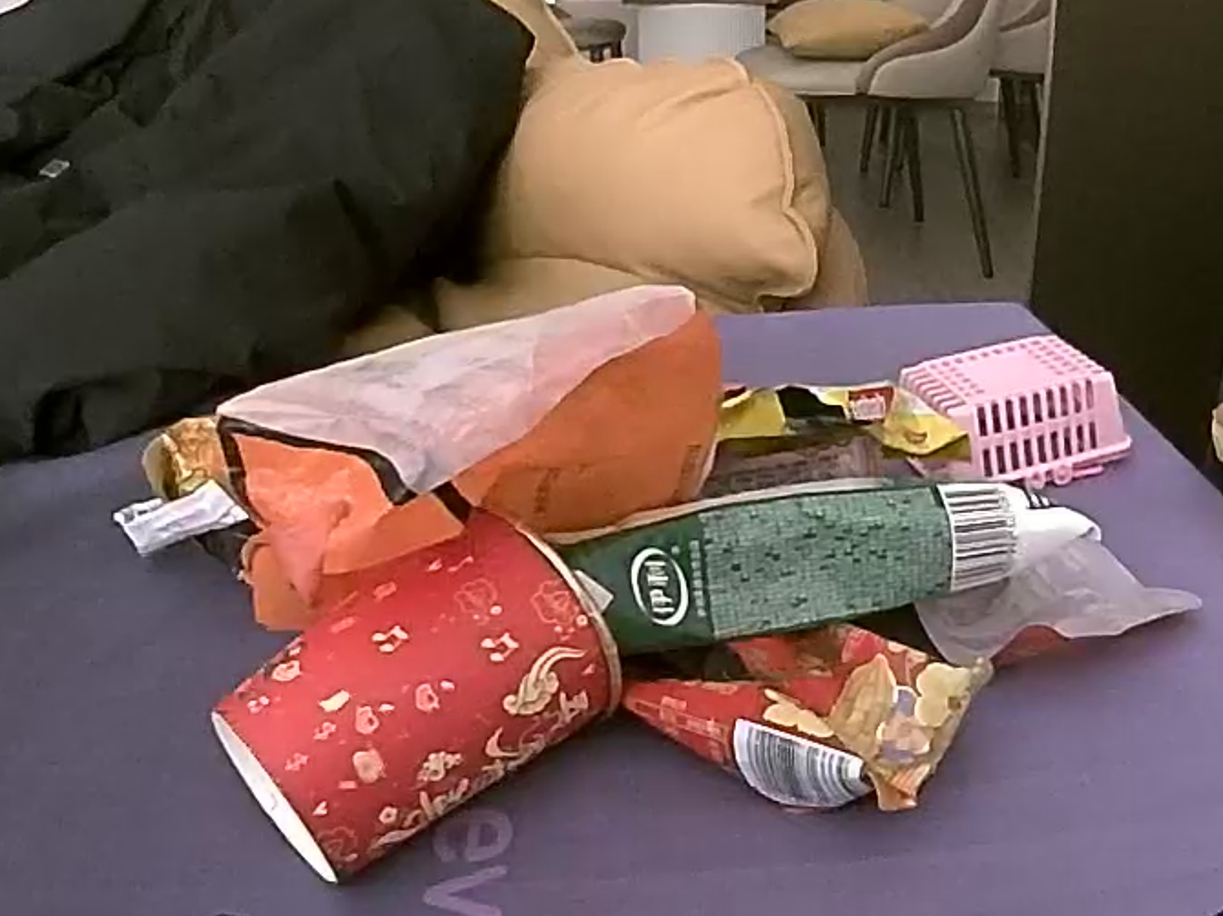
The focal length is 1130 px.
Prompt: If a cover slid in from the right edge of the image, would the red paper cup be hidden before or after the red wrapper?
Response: after

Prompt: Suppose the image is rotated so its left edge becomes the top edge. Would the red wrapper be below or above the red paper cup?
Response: below

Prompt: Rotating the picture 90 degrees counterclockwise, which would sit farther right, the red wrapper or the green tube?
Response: the red wrapper

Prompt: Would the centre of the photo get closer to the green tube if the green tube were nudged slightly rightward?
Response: no

